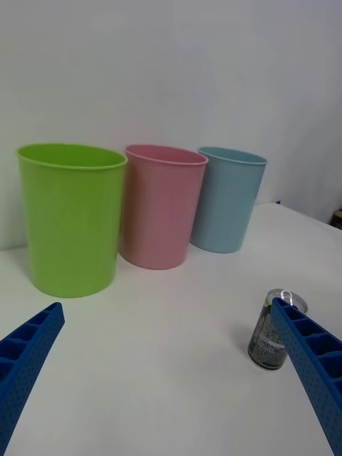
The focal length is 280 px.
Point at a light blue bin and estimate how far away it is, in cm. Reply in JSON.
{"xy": [226, 200], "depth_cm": 58.8}
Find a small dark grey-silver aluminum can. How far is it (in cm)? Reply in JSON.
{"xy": [269, 341], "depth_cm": 35.2}
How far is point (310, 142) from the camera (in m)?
1.01
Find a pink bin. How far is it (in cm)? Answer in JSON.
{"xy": [160, 205], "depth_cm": 48.9}
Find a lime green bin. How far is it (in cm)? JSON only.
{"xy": [70, 217], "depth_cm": 39.0}
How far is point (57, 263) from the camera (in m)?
0.42
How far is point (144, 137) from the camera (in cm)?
60.4
